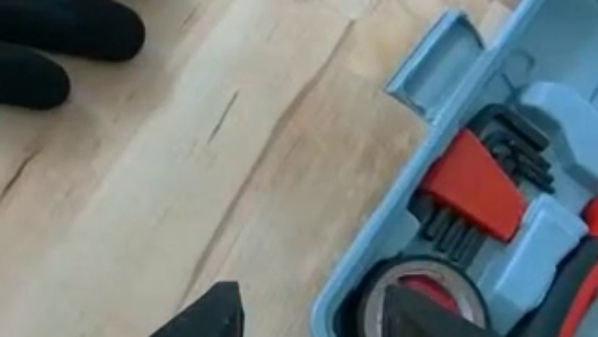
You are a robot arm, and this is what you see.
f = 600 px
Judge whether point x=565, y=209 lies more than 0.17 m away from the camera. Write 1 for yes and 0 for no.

1

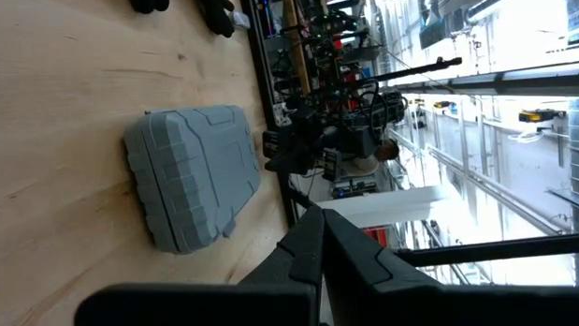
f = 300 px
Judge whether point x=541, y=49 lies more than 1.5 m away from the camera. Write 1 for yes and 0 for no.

1

